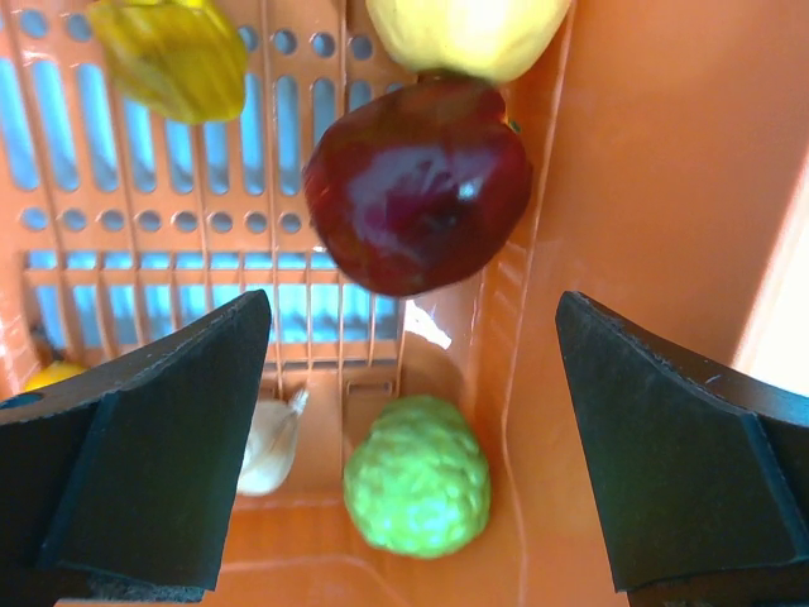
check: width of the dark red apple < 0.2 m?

yep

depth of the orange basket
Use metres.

0.146 m

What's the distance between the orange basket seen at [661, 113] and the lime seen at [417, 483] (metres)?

0.163 m

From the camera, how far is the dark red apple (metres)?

0.162 m

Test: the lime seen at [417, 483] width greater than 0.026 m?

yep

